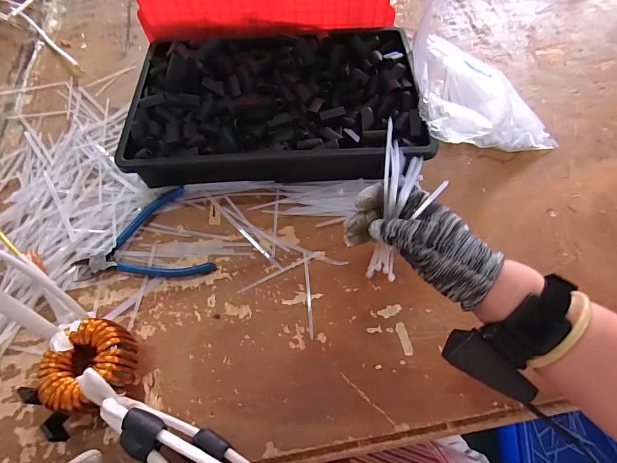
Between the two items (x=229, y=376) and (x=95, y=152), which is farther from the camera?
(x=95, y=152)

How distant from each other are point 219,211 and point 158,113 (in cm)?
14.4

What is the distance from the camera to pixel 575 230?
1.373ft

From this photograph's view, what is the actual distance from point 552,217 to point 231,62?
1.564ft

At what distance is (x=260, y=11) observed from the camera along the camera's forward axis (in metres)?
0.532

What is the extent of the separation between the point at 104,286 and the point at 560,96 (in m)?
0.661

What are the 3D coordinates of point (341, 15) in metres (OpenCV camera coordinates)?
(0.049, -0.319, 0.532)

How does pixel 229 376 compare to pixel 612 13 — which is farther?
pixel 612 13

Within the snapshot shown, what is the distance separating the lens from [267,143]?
0.476 metres

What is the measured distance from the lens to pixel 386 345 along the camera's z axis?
1.183ft

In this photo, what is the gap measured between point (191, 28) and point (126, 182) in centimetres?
27.3

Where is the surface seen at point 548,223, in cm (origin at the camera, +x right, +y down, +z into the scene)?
(28.3, -0.9, 42.5)

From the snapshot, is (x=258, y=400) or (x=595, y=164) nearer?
(x=258, y=400)

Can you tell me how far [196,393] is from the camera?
34.3 centimetres

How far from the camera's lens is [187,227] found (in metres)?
0.439

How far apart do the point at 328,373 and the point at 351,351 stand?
0.102ft

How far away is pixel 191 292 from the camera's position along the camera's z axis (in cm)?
39.5

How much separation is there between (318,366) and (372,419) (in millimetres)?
67

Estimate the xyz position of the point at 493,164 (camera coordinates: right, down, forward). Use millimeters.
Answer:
(242, -88, 470)

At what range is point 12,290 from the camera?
0.390 metres

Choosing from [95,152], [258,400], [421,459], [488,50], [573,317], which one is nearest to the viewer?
[573,317]

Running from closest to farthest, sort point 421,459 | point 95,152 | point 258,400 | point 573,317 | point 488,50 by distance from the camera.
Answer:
point 573,317, point 258,400, point 421,459, point 95,152, point 488,50

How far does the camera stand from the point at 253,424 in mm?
329
